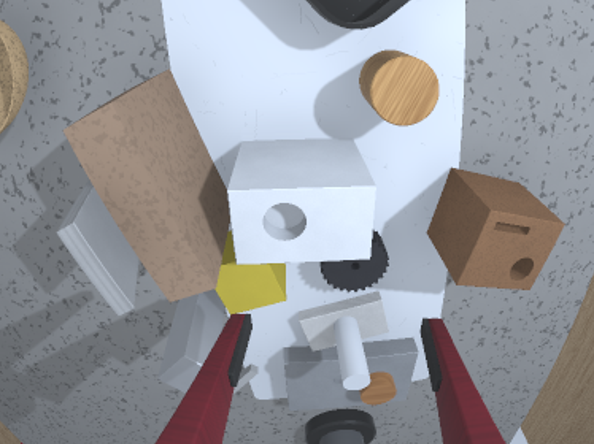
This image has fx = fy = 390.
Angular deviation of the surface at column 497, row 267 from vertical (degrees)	90
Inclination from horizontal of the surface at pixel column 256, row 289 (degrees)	0
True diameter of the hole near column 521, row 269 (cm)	2
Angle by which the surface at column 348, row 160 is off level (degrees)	90
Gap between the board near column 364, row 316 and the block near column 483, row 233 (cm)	7
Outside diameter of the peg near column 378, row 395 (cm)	4
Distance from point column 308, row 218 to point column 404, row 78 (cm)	10
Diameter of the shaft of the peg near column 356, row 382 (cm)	2
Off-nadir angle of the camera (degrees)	30
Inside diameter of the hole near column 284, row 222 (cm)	2
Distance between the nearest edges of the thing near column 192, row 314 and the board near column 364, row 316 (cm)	7
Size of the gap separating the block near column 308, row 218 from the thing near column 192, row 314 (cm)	7
